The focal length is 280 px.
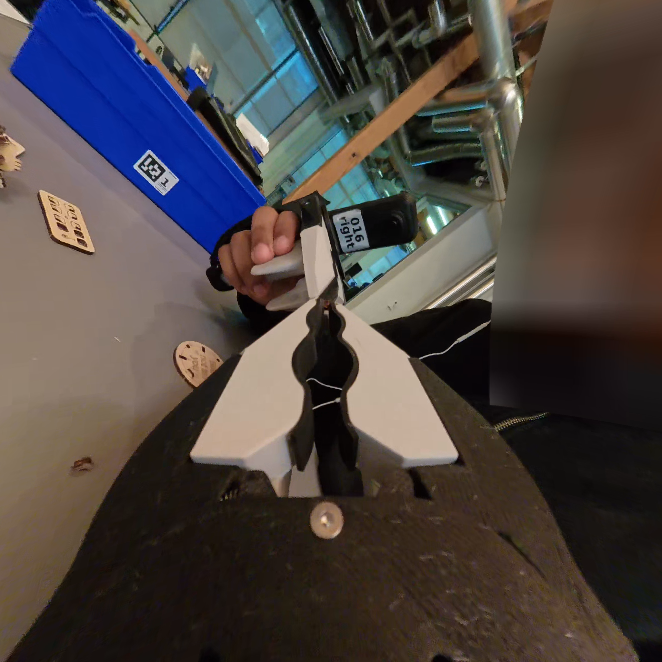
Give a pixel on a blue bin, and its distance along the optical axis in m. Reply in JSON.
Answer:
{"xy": [117, 107], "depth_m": 0.299}

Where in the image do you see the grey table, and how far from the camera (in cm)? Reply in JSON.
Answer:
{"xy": [90, 322], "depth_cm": 16.9}

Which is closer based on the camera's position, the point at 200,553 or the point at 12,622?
the point at 200,553

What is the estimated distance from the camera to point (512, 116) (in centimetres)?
207.1

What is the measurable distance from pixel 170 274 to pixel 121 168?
0.561ft

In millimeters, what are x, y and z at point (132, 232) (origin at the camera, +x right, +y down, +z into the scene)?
(-196, -97, 274)

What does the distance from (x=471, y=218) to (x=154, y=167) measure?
11.077ft

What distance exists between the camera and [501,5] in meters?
1.90

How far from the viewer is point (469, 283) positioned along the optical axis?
10.262ft

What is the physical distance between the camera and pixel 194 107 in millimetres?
1226

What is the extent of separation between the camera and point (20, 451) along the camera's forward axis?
10.7 centimetres

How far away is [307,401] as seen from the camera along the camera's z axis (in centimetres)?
7.9

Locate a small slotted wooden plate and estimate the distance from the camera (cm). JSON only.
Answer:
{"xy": [66, 222], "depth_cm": 20.2}

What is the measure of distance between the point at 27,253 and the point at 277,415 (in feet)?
0.65

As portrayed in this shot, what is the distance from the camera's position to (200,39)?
4797 millimetres

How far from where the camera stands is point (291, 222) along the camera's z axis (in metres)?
0.22

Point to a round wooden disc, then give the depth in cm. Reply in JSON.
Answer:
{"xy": [195, 361], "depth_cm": 22.3}

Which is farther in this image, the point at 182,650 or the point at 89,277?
the point at 89,277

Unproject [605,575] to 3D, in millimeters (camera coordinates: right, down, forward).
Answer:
(163, 145, 165)

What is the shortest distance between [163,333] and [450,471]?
222mm

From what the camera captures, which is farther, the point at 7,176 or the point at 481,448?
the point at 7,176
